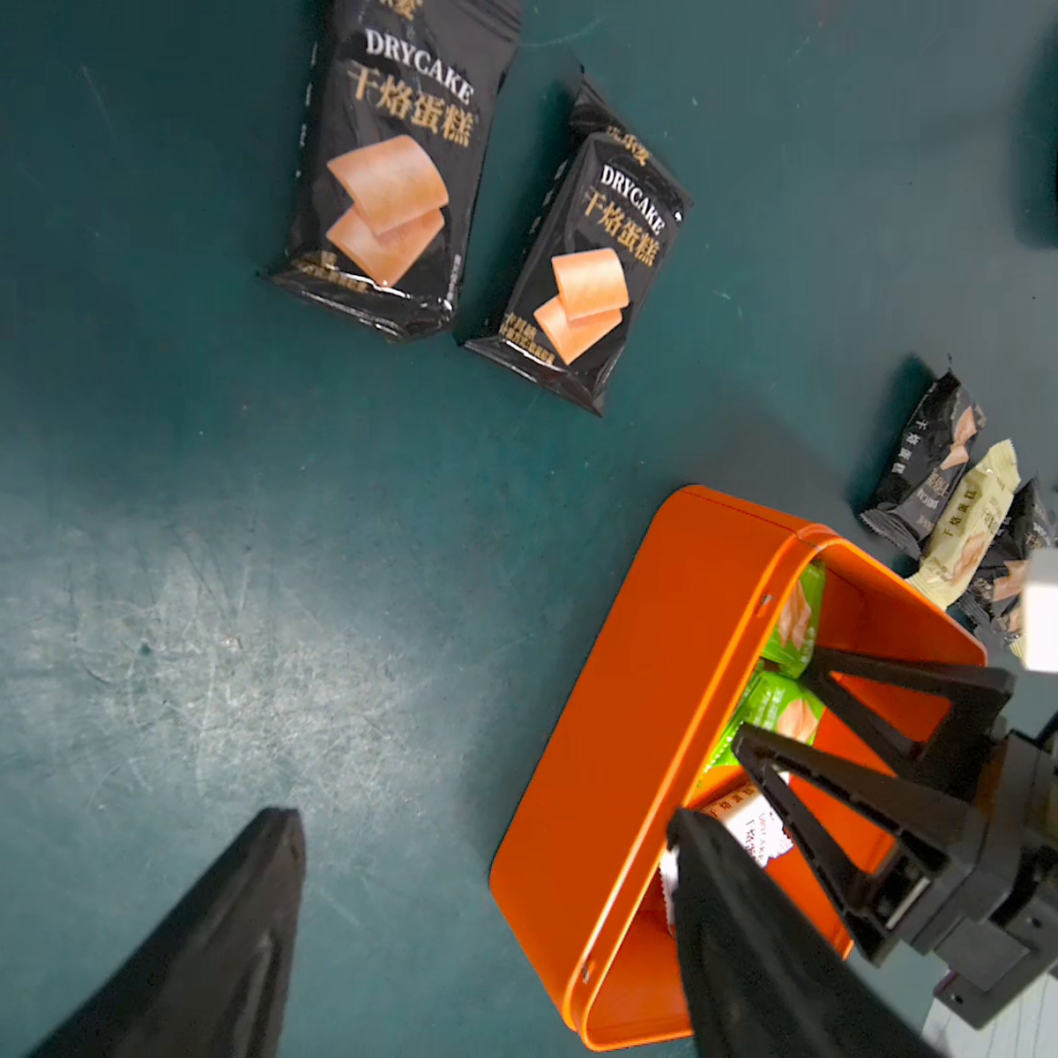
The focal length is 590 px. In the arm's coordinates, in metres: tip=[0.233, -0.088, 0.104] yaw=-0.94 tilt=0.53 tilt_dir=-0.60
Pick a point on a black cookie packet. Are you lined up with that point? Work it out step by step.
Black cookie packet: pixel (946, 424)
Spot straight below the gripper: (333, 610)
Offset right in the picture: about 0.292 m
Offset up in the picture: about 0.031 m
Picture right, in the arm's axes = (cos(yaw), sin(yaw)) = (cos(-0.94), sin(-0.94)) = (0.590, -0.808)
Picture up, in the arm's axes = (-sin(yaw), cos(yaw)) = (0.808, 0.590)
Move = offset right * picture right + offset up * picture up = 0.292 * (0.590, -0.808) + 0.031 * (0.808, 0.590) = (0.197, -0.218) m
New position = tip + move = (0.233, -0.088) + (0.197, -0.218) = (0.430, -0.306) m
Distance to move = sqrt(0.197^2 + (-0.218)^2) = 0.294 m
Lined up (within 0.02 m)? 0.294 >= 0.02, so no
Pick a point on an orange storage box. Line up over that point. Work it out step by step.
Orange storage box: pixel (722, 556)
Spot straight below the gripper: (333, 610)
Offset right in the picture: about 0.121 m
Offset up in the picture: about 0.005 m
Picture right, in the arm's axes = (cos(yaw), sin(yaw)) = (cos(-0.94), sin(-0.94)) = (0.590, -0.808)
Picture up, in the arm's axes = (-sin(yaw), cos(yaw)) = (0.808, 0.590)
Move = offset right * picture right + offset up * picture up = 0.121 * (0.590, -0.808) + 0.005 * (0.808, 0.590) = (0.075, -0.095) m
New position = tip + move = (0.233, -0.088) + (0.075, -0.095) = (0.308, -0.183) m
Distance to move = sqrt(0.075^2 + (-0.095)^2) = 0.121 m
Lined up to begin with (within 0.02 m)? 0.121 >= 0.02, so no
